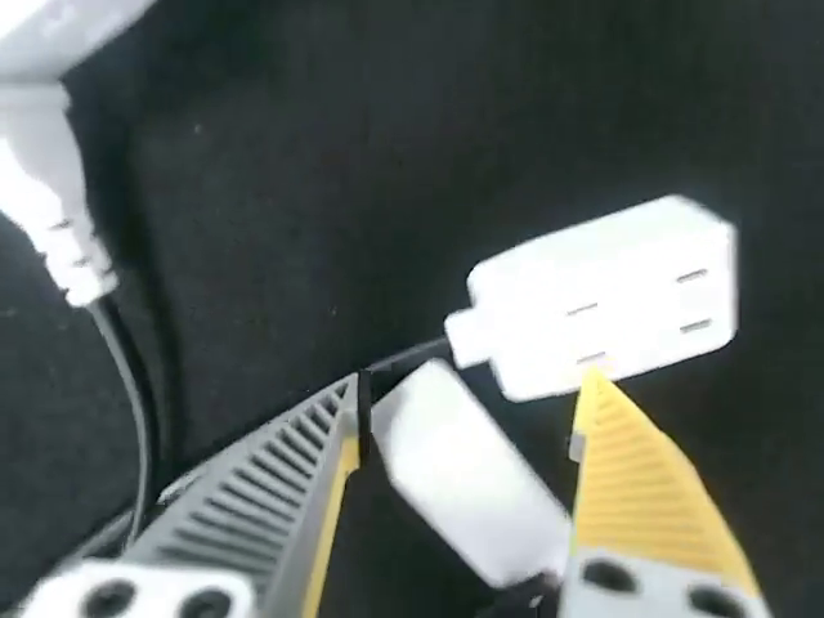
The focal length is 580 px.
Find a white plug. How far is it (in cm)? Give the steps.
Position in the image: (625, 292)
Opposite edges: (451, 350), (735, 258)
Apparent size = √((735 - 451)² + (350 - 258)²) = 299 px
Actual size ≈ 5.3 cm
Distance = focal length × actual size / apparent size = 580 × 5.3 / 299 = 10.3 cm
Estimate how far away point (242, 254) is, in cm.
11.6
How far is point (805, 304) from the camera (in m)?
0.128
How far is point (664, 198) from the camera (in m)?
0.116
